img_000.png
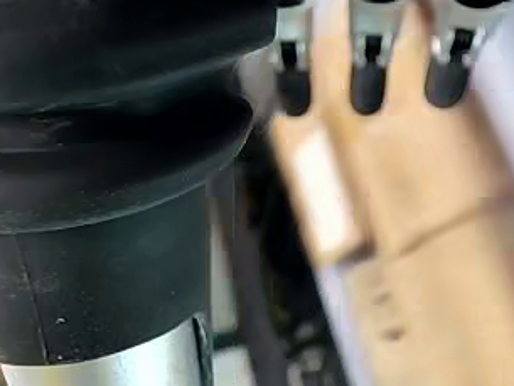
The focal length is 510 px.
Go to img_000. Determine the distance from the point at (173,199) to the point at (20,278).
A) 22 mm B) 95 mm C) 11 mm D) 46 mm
A

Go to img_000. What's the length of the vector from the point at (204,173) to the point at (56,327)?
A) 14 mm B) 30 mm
B

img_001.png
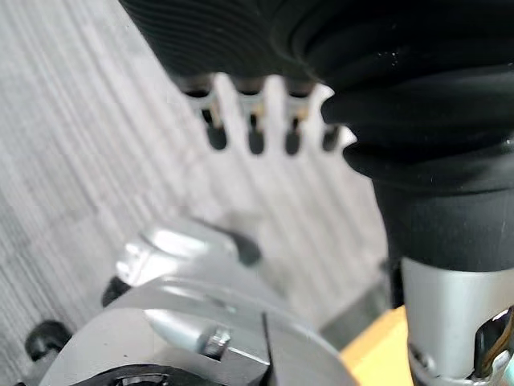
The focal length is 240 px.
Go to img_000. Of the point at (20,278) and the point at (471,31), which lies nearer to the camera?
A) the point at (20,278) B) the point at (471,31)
A

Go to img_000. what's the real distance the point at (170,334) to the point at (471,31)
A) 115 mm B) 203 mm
A

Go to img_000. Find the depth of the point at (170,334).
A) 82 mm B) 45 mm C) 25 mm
A

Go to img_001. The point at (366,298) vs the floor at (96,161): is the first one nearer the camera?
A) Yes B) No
B

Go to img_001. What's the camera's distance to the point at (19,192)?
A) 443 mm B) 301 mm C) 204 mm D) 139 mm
A

